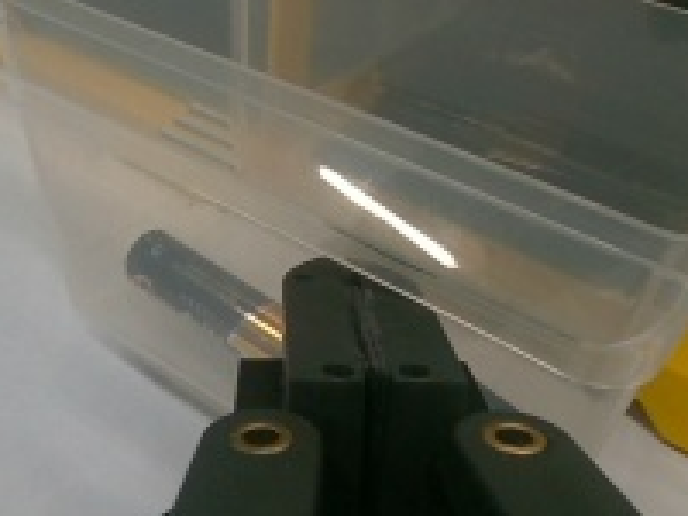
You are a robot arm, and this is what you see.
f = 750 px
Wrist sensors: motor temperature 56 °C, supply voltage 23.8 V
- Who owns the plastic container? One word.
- Unknown
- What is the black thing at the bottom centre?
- The robot's gripper
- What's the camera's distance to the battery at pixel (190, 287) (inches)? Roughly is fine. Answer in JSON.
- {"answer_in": 5}
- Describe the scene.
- A black gripper is in front of a clear plastic container on a pale surface. A dark cylinder with a coppery end is seen through the container's side, partly hidden by the gripper. Something yellow is at the right edge.
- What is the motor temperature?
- The motor temperature is 56 °C.
